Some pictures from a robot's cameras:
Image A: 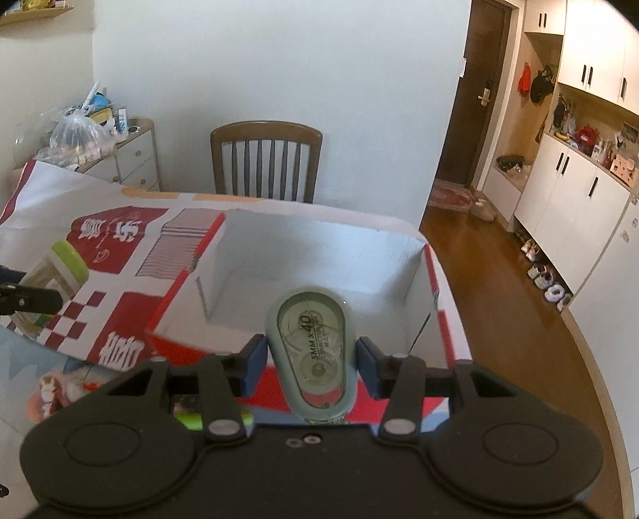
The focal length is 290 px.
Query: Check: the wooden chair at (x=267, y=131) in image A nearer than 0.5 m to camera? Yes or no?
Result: No.
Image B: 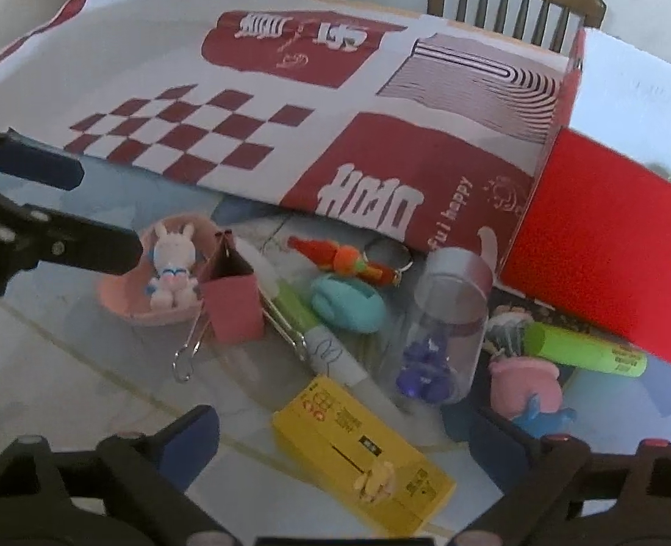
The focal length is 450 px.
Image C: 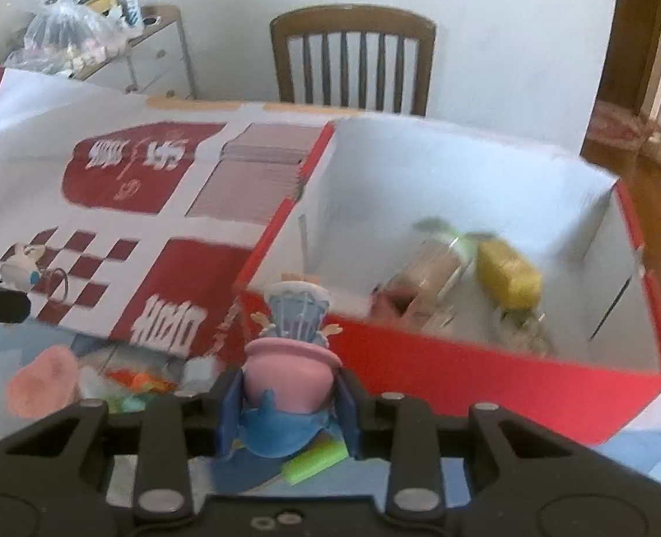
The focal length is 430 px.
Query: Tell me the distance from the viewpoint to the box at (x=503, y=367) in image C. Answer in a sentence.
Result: The estimated depth of the box at (x=503, y=367) in image C from the camera is 0.223 m.
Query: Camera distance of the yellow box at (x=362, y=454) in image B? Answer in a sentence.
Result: The camera sees the yellow box at (x=362, y=454) in image B at a depth of 0.160 m.
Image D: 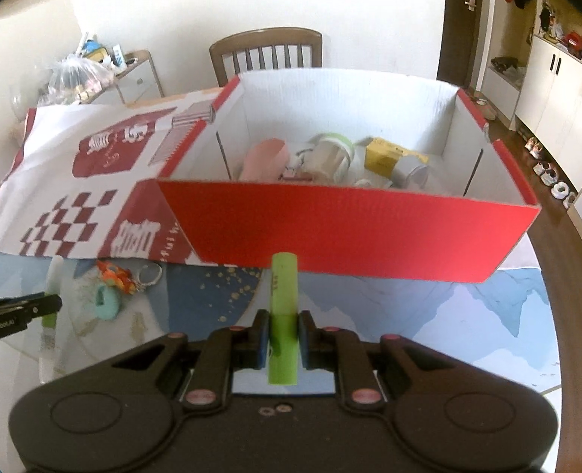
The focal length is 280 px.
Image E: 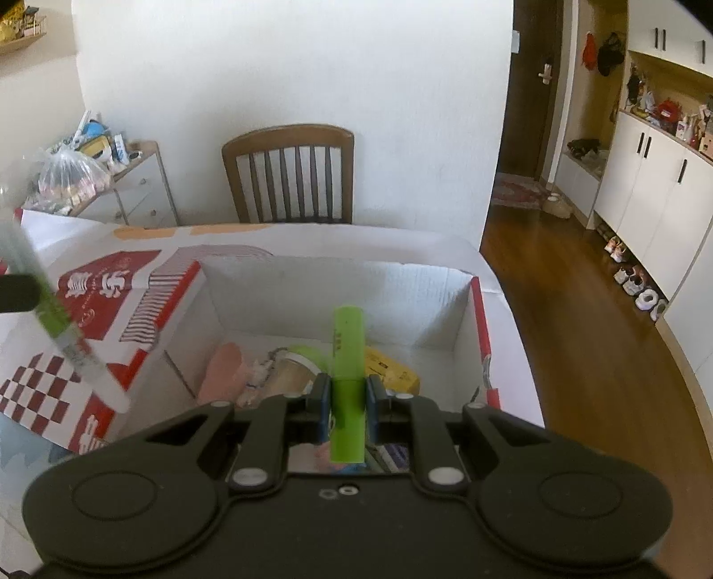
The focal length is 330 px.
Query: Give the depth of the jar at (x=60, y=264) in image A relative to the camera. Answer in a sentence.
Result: The distance from the camera to the jar at (x=60, y=264) in image A is 0.165 m.
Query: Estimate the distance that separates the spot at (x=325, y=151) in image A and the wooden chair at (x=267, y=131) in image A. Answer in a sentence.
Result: A string stretched from the spot at (x=325, y=151) in image A to the wooden chair at (x=267, y=131) in image A would measure 0.259 m.
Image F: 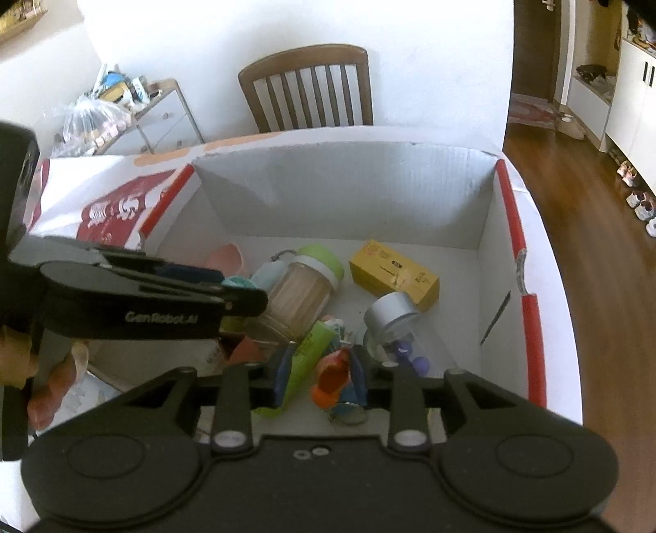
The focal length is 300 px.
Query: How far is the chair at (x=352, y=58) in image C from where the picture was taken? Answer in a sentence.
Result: Seen from the camera, the chair at (x=352, y=58) in image C lies at a depth of 1.170 m.
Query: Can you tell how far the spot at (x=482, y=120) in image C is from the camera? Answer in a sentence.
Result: The spot at (x=482, y=120) in image C appears at a camera distance of 1.237 m.
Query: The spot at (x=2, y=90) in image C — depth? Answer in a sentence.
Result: The distance from the camera to the spot at (x=2, y=90) in image C comes out to 0.677 m.
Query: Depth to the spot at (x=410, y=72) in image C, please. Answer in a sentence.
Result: The spot at (x=410, y=72) in image C appears at a camera distance of 1.161 m.
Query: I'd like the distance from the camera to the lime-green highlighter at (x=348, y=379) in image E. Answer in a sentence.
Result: From the lens, the lime-green highlighter at (x=348, y=379) in image E is about 0.131 m away.
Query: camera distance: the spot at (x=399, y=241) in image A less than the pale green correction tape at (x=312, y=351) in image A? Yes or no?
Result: No.
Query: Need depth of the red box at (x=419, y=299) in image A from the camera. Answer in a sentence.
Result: Seen from the camera, the red box at (x=419, y=299) in image A lies at a depth of 0.364 m.
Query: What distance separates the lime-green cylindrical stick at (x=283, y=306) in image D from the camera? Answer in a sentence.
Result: The lime-green cylindrical stick at (x=283, y=306) in image D has a depth from the camera of 0.131 m.
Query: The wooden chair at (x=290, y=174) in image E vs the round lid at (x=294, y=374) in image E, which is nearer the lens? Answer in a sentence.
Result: From the camera's viewpoint, the closer of the wooden chair at (x=290, y=174) in image E and the round lid at (x=294, y=374) in image E is the round lid.
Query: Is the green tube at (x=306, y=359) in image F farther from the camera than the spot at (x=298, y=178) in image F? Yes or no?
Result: No.
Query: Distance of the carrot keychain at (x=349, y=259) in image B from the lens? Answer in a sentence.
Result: Measured from the camera, the carrot keychain at (x=349, y=259) in image B is 0.226 m away.
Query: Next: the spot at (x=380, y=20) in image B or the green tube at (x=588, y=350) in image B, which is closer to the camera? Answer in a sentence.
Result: In the depth comparison of the spot at (x=380, y=20) in image B and the green tube at (x=588, y=350) in image B, the closer one is the green tube at (x=588, y=350) in image B.
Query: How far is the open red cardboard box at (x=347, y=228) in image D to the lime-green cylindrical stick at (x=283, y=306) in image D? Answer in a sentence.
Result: The segment joining the open red cardboard box at (x=347, y=228) in image D and the lime-green cylindrical stick at (x=283, y=306) in image D has a length of 0.082 m.
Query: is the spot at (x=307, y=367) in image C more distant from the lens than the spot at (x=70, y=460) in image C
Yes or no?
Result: Yes.
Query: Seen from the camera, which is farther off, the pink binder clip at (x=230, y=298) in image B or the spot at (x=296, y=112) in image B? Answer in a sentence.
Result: Measured from the camera, the farther of the pink binder clip at (x=230, y=298) in image B and the spot at (x=296, y=112) in image B is the spot at (x=296, y=112) in image B.
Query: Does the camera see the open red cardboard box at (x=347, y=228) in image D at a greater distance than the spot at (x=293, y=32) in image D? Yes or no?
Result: No.
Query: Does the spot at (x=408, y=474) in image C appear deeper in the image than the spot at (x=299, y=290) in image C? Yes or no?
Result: No.
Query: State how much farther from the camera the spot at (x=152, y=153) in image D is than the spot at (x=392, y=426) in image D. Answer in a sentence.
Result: The distance from the camera to the spot at (x=152, y=153) in image D minus the distance to the spot at (x=392, y=426) in image D comes out to 0.356 m.
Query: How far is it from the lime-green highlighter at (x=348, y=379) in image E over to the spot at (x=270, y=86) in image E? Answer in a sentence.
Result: A straight line from the lime-green highlighter at (x=348, y=379) in image E to the spot at (x=270, y=86) in image E would be 1.132 m long.
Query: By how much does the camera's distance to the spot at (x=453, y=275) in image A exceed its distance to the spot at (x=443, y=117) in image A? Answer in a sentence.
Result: The depth gap between the spot at (x=443, y=117) in image A and the farther spot at (x=453, y=275) in image A is 0.698 m.
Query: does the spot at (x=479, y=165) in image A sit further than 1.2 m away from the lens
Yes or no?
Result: Yes.
